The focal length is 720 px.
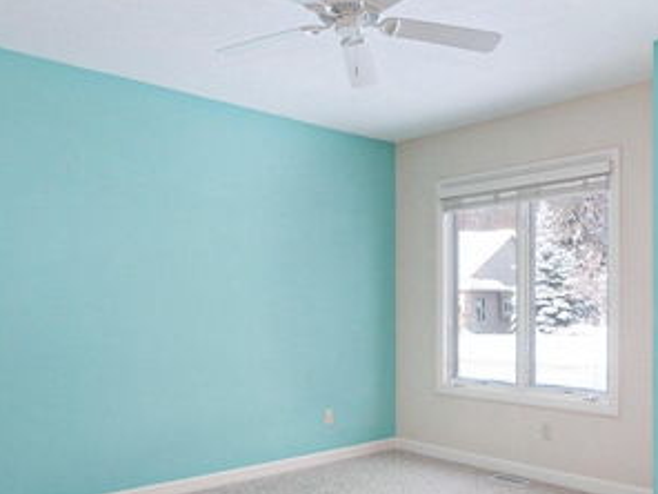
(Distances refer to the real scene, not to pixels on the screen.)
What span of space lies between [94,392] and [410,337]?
8.73 feet

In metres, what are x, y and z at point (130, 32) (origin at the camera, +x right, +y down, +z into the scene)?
(-0.99, -1.06, 3.64)

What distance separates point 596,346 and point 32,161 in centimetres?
362

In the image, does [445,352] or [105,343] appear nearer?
[105,343]

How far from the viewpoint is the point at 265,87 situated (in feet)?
14.9

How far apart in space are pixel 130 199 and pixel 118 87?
66cm

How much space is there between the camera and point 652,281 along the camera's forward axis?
4.08 meters

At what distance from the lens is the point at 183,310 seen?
4591 millimetres

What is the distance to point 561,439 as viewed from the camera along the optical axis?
474cm

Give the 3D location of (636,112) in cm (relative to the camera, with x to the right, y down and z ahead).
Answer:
(188, -81, 450)

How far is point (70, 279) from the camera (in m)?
4.07

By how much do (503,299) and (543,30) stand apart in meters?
2.18

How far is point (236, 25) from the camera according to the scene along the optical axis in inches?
140

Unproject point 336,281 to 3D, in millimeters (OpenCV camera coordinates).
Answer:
(57, 272, 5547)

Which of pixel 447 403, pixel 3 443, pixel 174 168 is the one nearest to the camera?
pixel 3 443

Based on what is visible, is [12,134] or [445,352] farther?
[445,352]

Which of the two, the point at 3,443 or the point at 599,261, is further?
the point at 599,261

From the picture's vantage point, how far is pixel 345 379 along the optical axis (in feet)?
18.2

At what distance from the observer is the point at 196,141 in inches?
186

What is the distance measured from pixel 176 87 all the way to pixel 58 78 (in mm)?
744

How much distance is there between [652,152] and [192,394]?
3111 mm

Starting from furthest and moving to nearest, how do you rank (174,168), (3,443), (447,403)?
(447,403) > (174,168) > (3,443)

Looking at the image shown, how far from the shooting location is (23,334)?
3859mm
